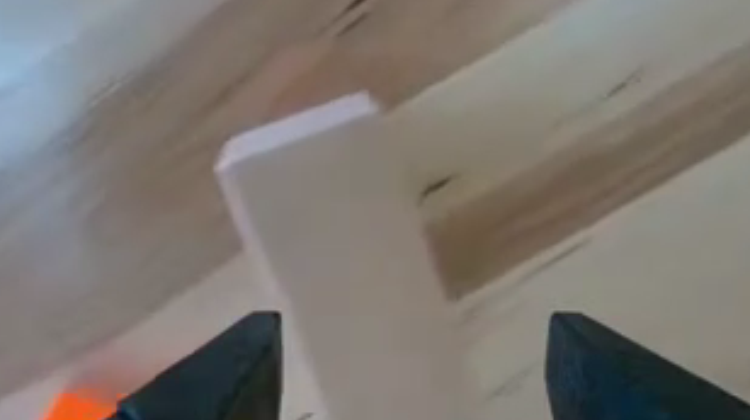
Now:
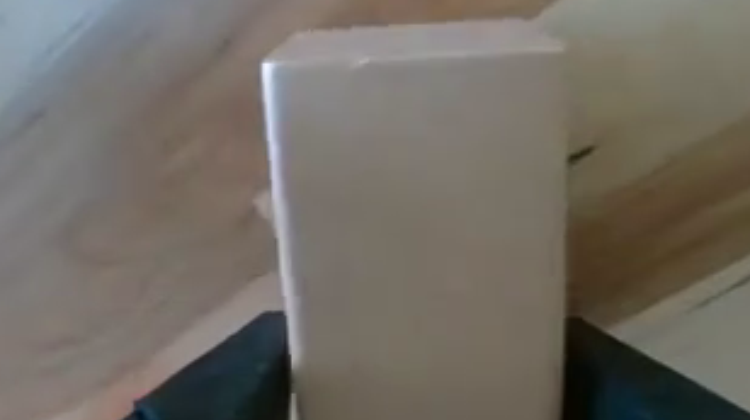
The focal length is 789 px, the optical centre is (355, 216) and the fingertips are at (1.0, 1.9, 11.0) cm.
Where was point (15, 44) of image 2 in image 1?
[67, 93]
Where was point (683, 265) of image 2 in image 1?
[508, 254]
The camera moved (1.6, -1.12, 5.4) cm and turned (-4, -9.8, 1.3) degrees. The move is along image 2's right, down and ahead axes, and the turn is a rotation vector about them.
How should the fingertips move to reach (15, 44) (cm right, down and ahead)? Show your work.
Same point in image 1: (67, 93)
Lens distortion: small
Corrected for the turn = (67, 93) rotated by (4, 9.8, -1.3) degrees = (206, 48)
Shift in x = 206 − 15 = 191 px
Pixels from centre = 206 − 355 = -149 px
Depth = (focal length × move right − pixels from centre × move ahead) ÷ shift = (789 × 1.6 − (-149) × 5.4) ÷ 191 = (1262.4 − (-804.6)) ÷ 191 = 2067 ÷ 191 = 10.8 cm
Right of the camera = (x − centre x) × depth ÷ focal length = (15 − 355) × 10.8 ÷ 789 = -4.7 cm
Down from the camera = (y − centre y) × depth ÷ focal length = (44 − 216) × 10.8 ÷ 789 = -2.4 cm
From the fingertips = (right, down, depth) − fingertips = (-4.7, -2.4, 10.8) − (1.0, 1.9, 11.0) = (-5.7, -4.3, -0.2) cm
Between the fingers? no
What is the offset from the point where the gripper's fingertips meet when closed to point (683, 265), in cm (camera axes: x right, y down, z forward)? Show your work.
Same point in image 1: (508, 254)
Lens distortion: small
Corrected for the turn = (508, 254) rotated by (4, 9.8, -1.3) degrees = (654, 194)
Shift in y = 194 − 265 = -71 px
Pixels from centre = 194 − 216 = -22 px
Depth = (focal length × move down − pixels from centre × move ahead) ÷ shift = (789 × (-1.12) − (-22) × 5.4) ÷ (-71) = (-883.68 − (-118.8)) ÷ (-71) = -764.88 ÷ (-71) = 10.8 cm
Right of the camera = (x − centre x) × depth ÷ focal length = (683 − 355) × 10.8 ÷ 789 = 4.5 cm
Down from the camera = (y − centre y) × depth ÷ focal length = (265 − 216) × 10.8 ÷ 789 = 0.7 cm
From the fingertips = (right, down, depth) − fingertips = (4.5, 0.7, 10.8) − (1.0, 1.9, 11.0) = (3.5, -1.2, -0.2) cm
Between the fingers? maybe
